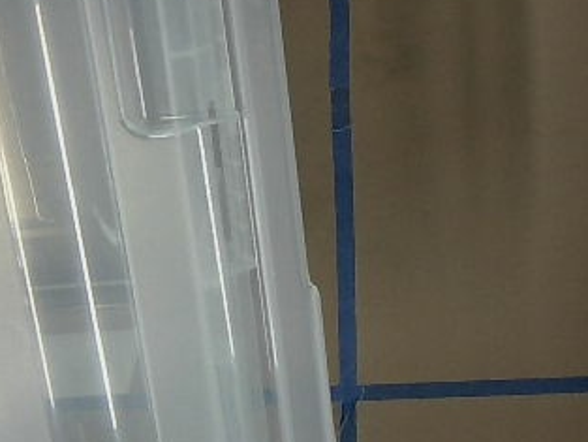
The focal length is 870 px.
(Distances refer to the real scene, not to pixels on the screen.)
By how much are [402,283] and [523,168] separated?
0.09 meters

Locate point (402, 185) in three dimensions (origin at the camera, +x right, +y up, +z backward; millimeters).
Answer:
(59, 19, -465)

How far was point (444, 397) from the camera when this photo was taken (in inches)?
19.89

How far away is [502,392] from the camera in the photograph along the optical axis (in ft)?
1.65

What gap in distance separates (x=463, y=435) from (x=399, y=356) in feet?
0.21

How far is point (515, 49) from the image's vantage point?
0.44 meters

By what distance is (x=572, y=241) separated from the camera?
0.47 metres

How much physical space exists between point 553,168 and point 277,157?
226 millimetres

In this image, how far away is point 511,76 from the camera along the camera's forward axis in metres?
0.44

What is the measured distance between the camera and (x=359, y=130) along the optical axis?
45.6cm

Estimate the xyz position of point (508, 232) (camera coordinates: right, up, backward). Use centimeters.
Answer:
(11.7, -0.6, -47.2)

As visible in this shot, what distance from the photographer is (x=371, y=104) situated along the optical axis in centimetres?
45.1

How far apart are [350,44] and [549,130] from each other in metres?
0.12

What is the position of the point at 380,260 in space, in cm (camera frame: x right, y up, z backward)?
(4.8, -2.2, -47.9)

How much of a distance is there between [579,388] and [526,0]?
22.4 centimetres

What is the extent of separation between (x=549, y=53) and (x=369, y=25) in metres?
0.10

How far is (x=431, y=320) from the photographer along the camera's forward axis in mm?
490

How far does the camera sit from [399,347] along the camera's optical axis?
0.50 meters
